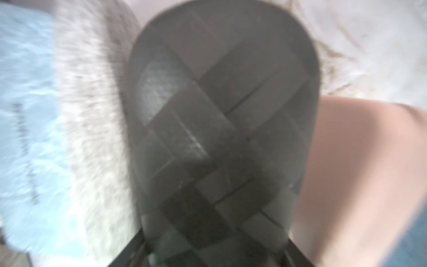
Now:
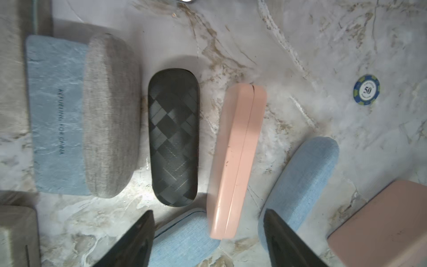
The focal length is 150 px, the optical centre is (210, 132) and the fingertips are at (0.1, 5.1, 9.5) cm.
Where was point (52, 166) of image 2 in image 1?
[24, 219]
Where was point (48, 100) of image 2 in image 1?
[1, 121]
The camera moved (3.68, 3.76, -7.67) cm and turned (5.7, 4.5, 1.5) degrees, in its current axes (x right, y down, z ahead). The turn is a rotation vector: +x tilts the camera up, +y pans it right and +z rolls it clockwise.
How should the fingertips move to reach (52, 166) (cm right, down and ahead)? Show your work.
Match in image 1: (24, 219)
Lens distortion: small
Without the rotation = (24, 219) rotated by (-5.7, -4.5, -1.5) degrees = (-22, 258)
Disparity in y = 258 - 166 = 92 px
Pixels from centre = 258 - 132 = 126 px
Depth = (focal length * move down - pixels from centre * move ahead) / disparity = (150 * 3.76 - 126 * (-7.67)) / 92 = (564 - (-966.42)) / 92 = 1530.42 / 92 = 16.6 cm
Right of the camera ~ -17.5 cm
Down from the camera ~ 3.4 cm
From the fingertips = (right, down, depth) - fingertips = (-17.5, 3.4, 16.6) - (0.1, 5.1, 9.5) = (-17.6, -1.7, 7.1) cm
Between the fingers? no
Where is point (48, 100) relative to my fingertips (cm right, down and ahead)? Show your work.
Match in image 1: (1, 121)
Lens distortion: small
Without the rotation = (1, 121) rotated by (-5.7, -4.5, -1.5) degrees = (-38, 142)
Disparity in x = -38 - 48 = -86 px
Pixels from centre = -38 - 210 = -248 px
Depth = (focal length * move right - pixels from centre * move ahead) / disparity = (150 * 3.68 - (-248) * (-7.67)) / (-86) = (552 - 1902.16) / (-86) = -1350.16 / (-86) = 15.7 cm
Right of the camera ~ -17.0 cm
Down from the camera ~ -3.2 cm
From the fingertips = (right, down, depth) - fingertips = (-17.0, -3.2, 15.7) - (0.1, 5.1, 9.5) = (-17.1, -8.3, 6.2) cm
Between the fingers? no
